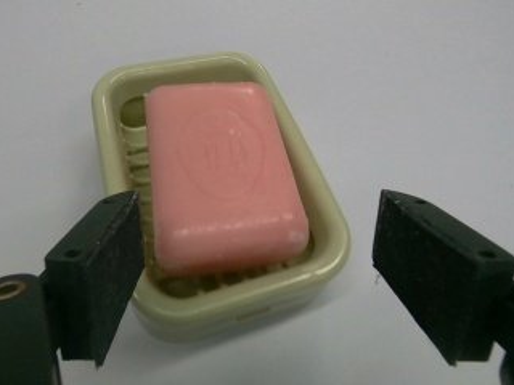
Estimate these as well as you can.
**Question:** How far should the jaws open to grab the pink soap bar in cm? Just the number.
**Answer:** 5.1

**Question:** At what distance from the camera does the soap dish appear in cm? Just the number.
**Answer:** 11.4

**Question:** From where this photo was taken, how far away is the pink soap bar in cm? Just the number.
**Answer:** 11.7

